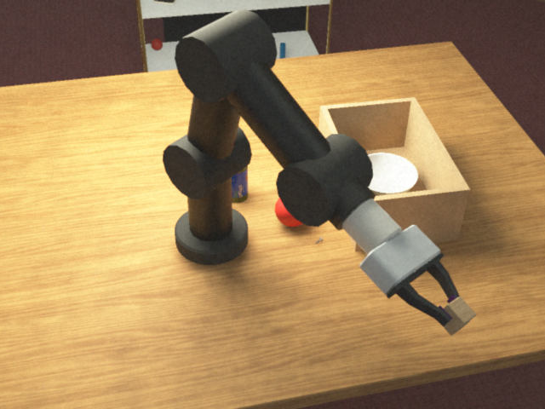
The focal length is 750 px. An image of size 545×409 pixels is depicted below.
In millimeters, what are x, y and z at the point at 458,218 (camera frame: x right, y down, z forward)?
(339, 26, 1366)

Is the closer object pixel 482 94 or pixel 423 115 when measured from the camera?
pixel 423 115

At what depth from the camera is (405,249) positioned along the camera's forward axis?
1074 millimetres

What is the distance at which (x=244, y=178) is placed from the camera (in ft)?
4.722

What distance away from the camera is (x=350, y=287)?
130.6 cm

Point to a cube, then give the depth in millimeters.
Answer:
(458, 315), 1033 millimeters

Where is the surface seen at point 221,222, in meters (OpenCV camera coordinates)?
(-0.089, 0.032, 1.318)

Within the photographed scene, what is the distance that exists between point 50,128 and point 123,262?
46.3 cm

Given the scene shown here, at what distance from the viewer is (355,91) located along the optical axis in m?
1.780

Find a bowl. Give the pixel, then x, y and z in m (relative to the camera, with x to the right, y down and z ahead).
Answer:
[392,174], at (0.243, -0.061, 1.528)

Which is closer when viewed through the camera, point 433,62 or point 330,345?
point 330,345

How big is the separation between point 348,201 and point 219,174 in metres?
0.245

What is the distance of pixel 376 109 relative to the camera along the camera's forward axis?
1533 millimetres

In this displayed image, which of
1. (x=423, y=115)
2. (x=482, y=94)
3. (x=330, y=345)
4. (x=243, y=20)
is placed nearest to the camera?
(x=243, y=20)

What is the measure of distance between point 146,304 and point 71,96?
0.680 metres

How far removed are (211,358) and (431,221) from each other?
0.469 meters

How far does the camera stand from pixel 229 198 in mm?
1304

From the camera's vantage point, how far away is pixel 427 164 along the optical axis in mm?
1483

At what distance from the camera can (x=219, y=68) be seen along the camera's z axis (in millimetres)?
1037
